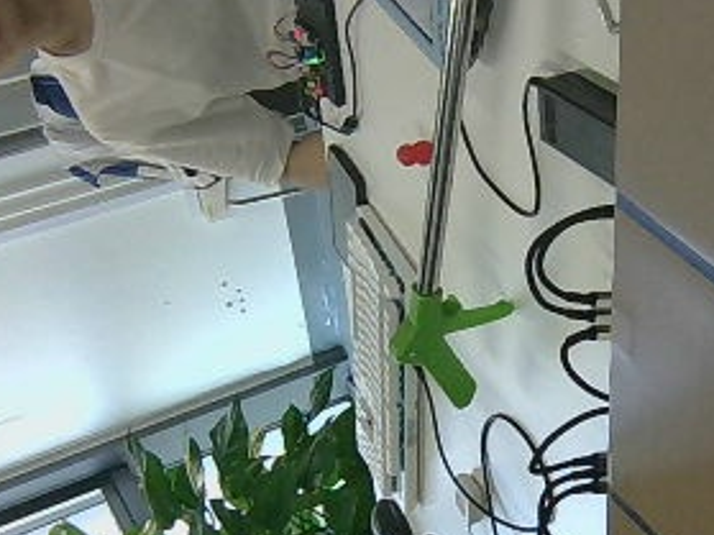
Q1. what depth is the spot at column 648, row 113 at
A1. Around 0.62 m

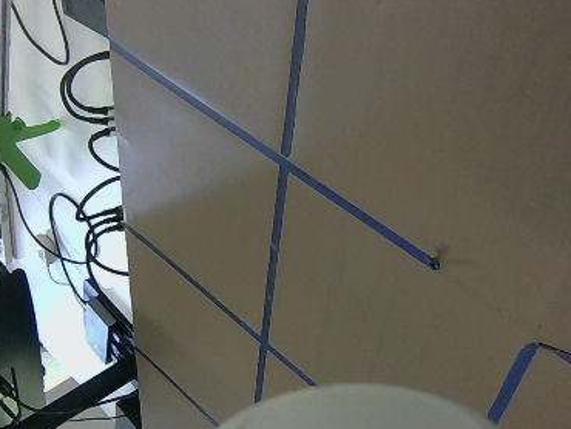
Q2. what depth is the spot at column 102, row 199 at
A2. Around 0.96 m

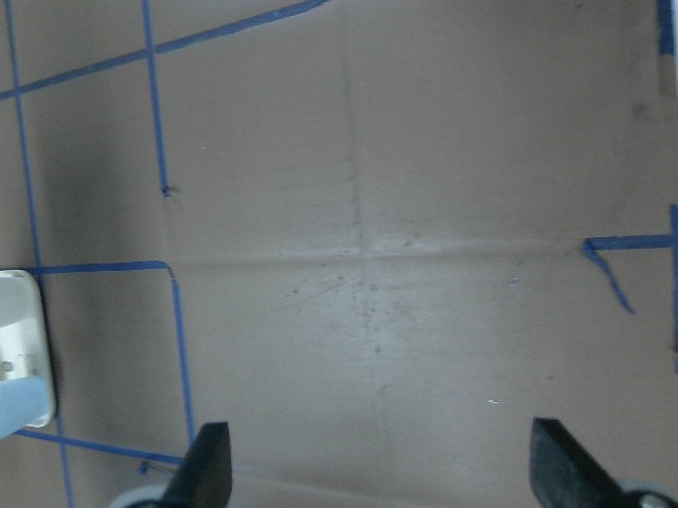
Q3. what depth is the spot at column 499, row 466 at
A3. Around 0.43 m

